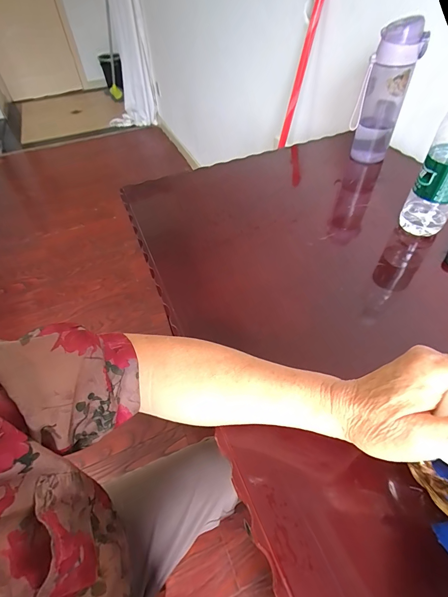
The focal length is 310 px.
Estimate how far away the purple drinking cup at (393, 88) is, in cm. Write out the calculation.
Edges: (413, 15), (356, 162)
Physical span ~ 29.3 cm
Span in the image = sqrt((413 - 356)**2 + (162 - 15)**2) = 158 px
Depth = focal length * physical span / span in the image = 310 * 29.3 / 158 = 57.5 cm
